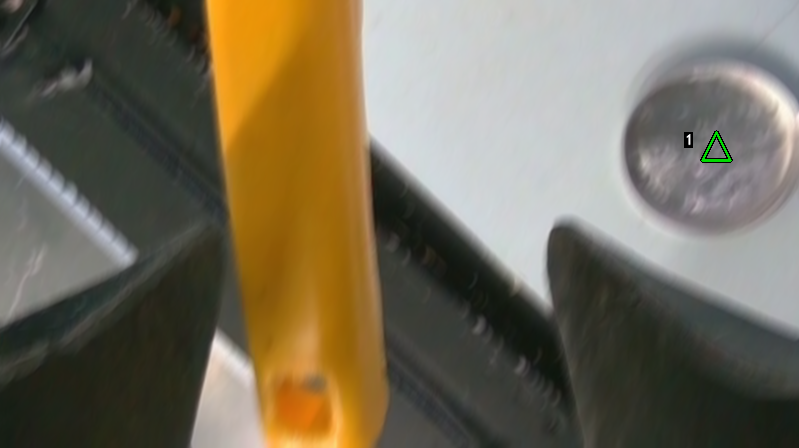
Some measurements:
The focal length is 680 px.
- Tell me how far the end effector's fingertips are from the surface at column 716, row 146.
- approx. 25.8 cm
